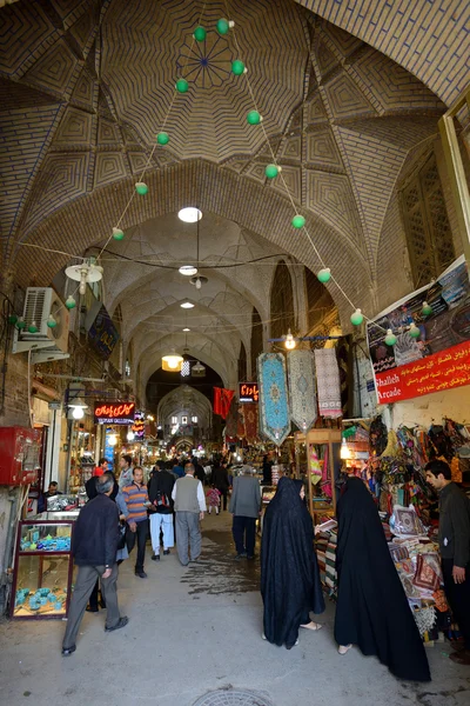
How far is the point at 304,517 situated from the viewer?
3816mm

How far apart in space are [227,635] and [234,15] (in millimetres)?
7232

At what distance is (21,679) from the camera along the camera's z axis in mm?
3086

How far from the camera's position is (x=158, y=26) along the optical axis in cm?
577

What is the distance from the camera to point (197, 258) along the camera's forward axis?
41.7 feet

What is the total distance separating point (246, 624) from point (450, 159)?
4503mm

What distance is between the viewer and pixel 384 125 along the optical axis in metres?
5.92

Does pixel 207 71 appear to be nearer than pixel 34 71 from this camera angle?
No

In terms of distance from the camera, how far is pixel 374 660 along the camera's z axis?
3.29 metres

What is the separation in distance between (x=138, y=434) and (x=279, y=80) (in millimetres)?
16366

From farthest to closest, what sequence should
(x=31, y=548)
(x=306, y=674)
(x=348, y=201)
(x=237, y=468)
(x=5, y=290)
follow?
(x=237, y=468), (x=348, y=201), (x=5, y=290), (x=31, y=548), (x=306, y=674)

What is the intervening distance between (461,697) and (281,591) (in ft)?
4.50

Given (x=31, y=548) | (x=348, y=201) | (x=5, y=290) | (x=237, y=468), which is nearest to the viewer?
(x=31, y=548)

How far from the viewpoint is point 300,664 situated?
3.28m

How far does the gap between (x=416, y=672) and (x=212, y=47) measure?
7.43 m

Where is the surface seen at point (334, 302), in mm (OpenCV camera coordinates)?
(2026, -1019, 8789)

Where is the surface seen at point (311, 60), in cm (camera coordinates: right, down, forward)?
(104, -396, 584)

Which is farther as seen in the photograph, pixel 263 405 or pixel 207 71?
pixel 263 405

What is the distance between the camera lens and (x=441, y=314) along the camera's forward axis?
5.05 m

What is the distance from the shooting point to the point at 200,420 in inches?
1761

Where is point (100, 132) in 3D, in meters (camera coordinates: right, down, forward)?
(-2.04, -3.34, 6.52)

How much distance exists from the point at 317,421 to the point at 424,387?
4671mm

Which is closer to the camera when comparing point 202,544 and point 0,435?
point 0,435
